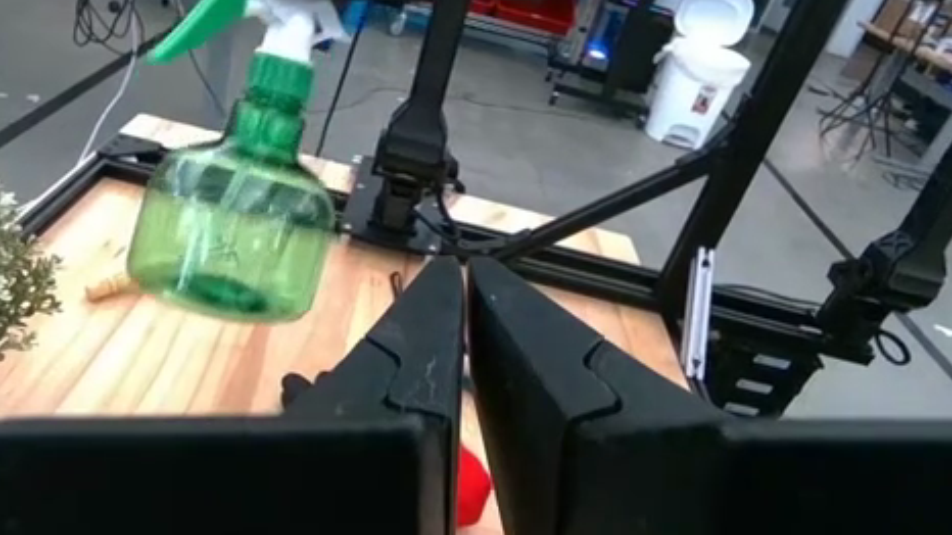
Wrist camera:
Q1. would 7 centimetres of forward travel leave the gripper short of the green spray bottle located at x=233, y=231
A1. Yes

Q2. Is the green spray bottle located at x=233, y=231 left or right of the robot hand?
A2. Left

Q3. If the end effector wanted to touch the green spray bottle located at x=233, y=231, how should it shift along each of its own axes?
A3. Left by 8.2 centimetres; down by 5.9 centimetres; forward by 15.3 centimetres

